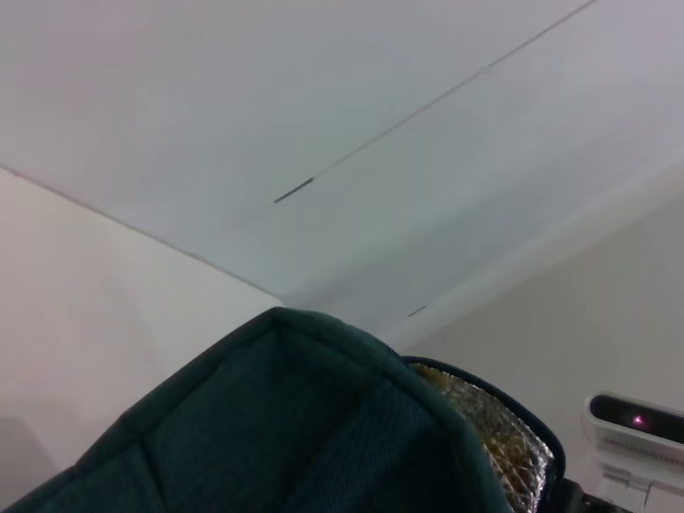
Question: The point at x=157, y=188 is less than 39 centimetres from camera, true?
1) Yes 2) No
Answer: 2)

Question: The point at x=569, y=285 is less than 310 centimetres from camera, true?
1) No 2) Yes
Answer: 2)

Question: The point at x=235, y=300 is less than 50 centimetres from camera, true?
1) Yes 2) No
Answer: 2)

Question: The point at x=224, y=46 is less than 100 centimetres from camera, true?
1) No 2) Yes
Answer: 2)

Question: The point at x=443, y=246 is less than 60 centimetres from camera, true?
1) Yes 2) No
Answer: 2)

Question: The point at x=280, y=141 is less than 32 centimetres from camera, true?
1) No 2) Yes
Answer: 1)

